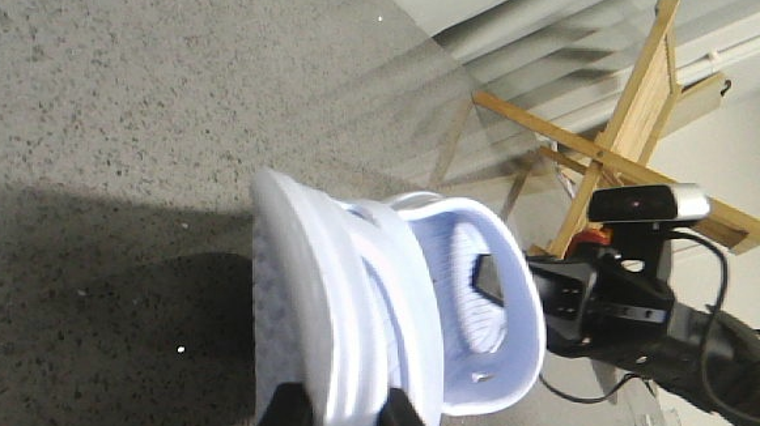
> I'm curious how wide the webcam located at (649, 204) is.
roughly 2.5 centimetres
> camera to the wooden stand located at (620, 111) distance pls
roughly 82.3 centimetres
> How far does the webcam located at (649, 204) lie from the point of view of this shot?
roughly 41.8 centimetres
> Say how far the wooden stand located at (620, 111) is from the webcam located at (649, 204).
roughly 45.8 centimetres
